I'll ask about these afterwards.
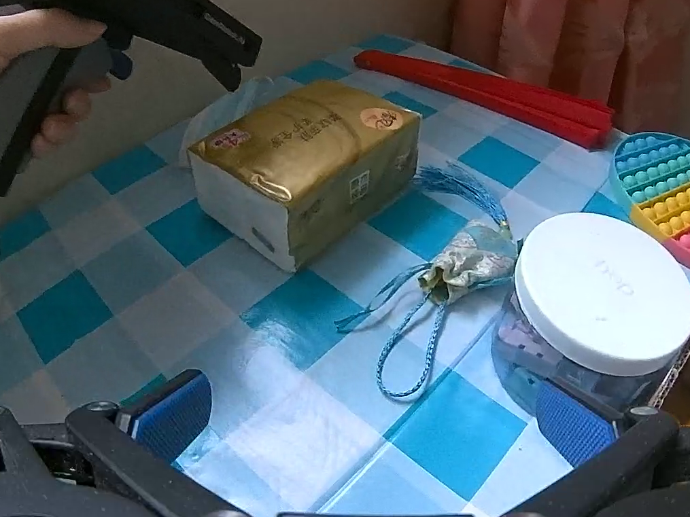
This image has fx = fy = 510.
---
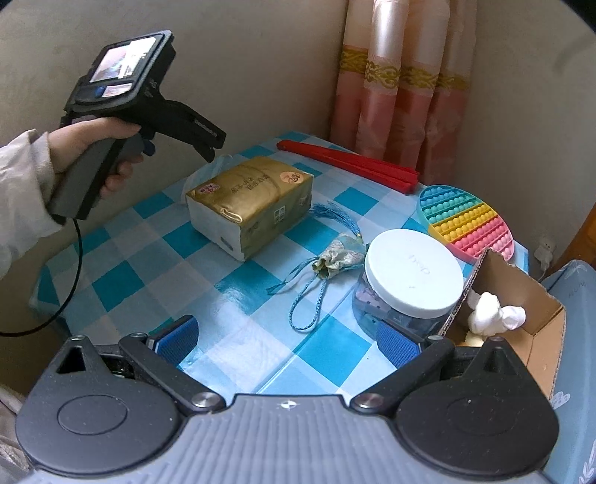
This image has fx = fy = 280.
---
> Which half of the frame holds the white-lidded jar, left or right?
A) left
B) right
B) right
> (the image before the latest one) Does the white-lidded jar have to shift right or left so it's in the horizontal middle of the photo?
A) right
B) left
B) left
